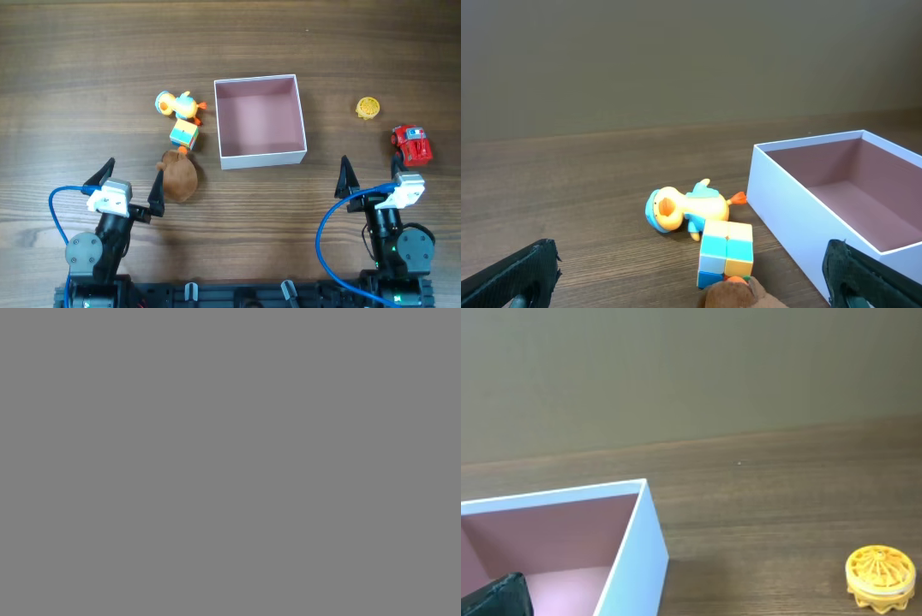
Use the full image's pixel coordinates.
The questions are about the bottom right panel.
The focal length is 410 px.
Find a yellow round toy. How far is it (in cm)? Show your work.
Position in the image: (881, 578)
Edge pixels: (881, 544), (881, 614)
Size in pixels = 614 - 544 = 70 px
Actual size ~ 5.3 cm
Depth = focal length * actual size / size in pixels = 410 * 5.3 / 70 = 31.0 cm
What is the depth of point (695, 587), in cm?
35.7
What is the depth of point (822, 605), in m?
0.320
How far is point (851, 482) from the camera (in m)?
0.470
